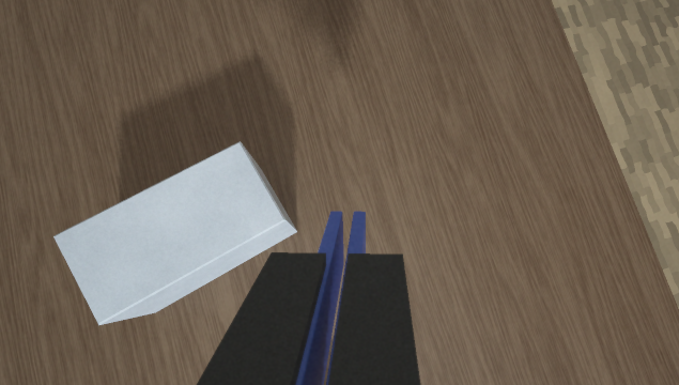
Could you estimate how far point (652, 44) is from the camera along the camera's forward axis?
3.949 feet

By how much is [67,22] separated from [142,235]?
6.81 inches

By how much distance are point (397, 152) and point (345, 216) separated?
5.5 cm

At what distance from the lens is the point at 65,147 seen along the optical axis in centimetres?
23.9

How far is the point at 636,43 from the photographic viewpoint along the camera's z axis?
1.204 metres

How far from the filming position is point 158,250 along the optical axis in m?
0.173

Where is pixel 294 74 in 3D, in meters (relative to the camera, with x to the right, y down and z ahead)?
(-0.028, -0.078, 0.250)

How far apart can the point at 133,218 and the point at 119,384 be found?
0.341 feet

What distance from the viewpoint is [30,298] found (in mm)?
219

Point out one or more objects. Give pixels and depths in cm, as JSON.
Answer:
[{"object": "box", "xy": [174, 236], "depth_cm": 17.5}]

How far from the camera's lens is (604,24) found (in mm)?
1219

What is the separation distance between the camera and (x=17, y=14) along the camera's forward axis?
25.8cm

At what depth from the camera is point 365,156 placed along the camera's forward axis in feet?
0.779

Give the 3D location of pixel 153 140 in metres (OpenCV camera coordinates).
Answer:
(-0.114, -0.031, 0.240)
